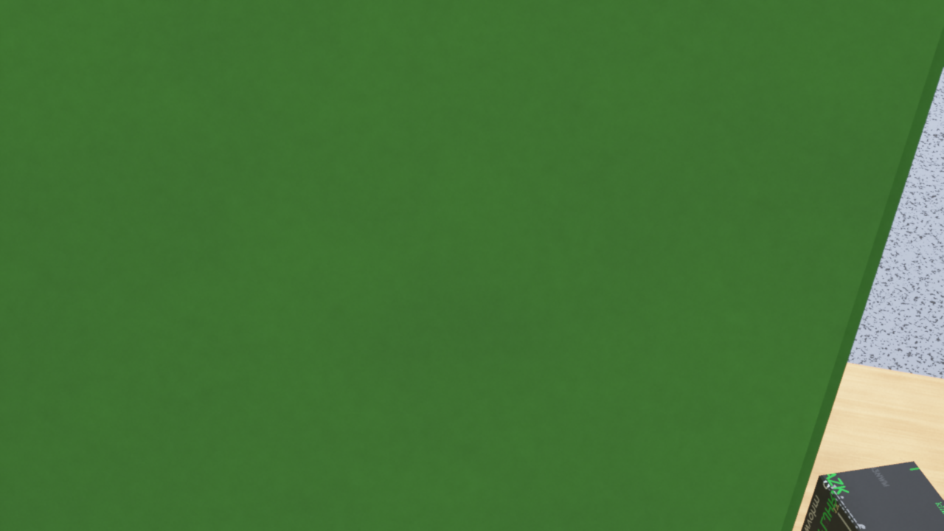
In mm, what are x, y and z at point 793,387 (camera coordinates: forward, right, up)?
(420, 60, -23)

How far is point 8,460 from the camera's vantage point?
44.1 cm

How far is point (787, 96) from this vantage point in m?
0.384

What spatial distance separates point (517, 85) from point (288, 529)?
113mm

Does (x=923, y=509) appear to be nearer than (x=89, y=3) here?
No

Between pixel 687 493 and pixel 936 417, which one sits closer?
pixel 687 493

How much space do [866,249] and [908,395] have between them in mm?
648

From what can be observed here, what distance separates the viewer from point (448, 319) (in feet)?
1.363

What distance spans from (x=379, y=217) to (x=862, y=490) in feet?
1.716

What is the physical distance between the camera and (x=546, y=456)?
1.421ft

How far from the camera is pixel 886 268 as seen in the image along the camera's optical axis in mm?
1120

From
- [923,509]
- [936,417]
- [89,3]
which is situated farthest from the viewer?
[936,417]

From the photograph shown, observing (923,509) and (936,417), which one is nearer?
(923,509)

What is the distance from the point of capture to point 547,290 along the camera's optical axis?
1.346 ft

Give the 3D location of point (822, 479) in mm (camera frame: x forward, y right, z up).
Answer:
(890, 139, -85)

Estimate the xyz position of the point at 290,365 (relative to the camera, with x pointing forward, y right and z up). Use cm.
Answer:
(42.4, -3.4, -1.9)

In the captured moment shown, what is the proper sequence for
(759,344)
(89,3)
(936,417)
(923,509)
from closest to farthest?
(89,3), (759,344), (923,509), (936,417)

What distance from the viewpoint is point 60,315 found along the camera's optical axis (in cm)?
42.0

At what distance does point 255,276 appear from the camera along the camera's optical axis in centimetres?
41.2

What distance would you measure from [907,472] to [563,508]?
488 millimetres

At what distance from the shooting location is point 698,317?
412 mm

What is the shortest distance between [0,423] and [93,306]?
0.118 ft

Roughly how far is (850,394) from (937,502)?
14.3 cm
